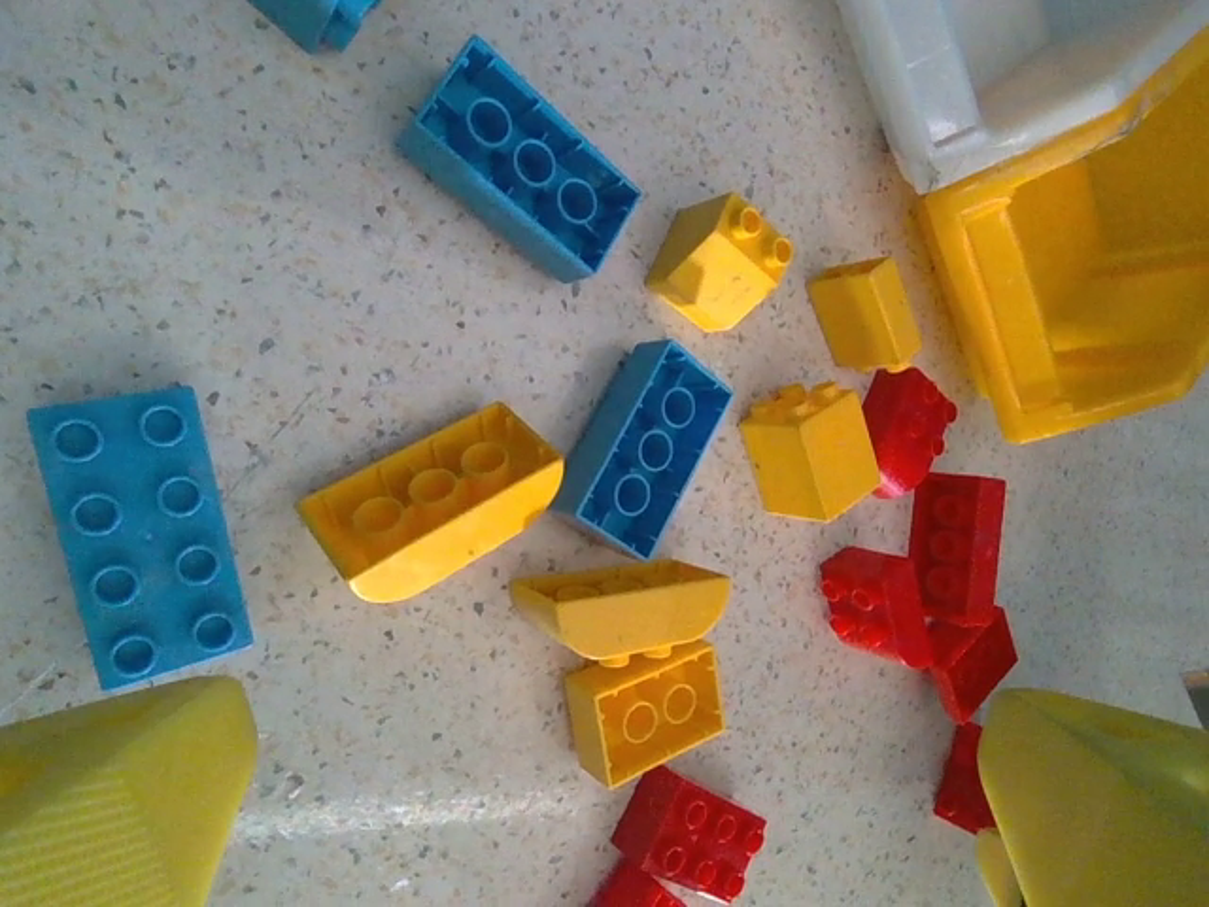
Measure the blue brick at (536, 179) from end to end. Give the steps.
True size ≈ 6.3 cm
Endpoints: (435, 91), (612, 244)
Size in pixels = sqrt((612 - 435)^2 + (244 - 91)^2) = 234 px
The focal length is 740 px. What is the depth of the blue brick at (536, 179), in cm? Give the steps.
Distance = focal length * true size / size in pixels = 740 * 6.3 / 234 = 19.9 cm
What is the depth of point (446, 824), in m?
0.224
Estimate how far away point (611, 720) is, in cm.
23.1
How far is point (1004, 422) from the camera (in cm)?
32.1
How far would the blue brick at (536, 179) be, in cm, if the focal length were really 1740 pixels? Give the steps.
Distance = focal length * true size / size in pixels = 1740 * 6.3 / 234 = 46.8 cm
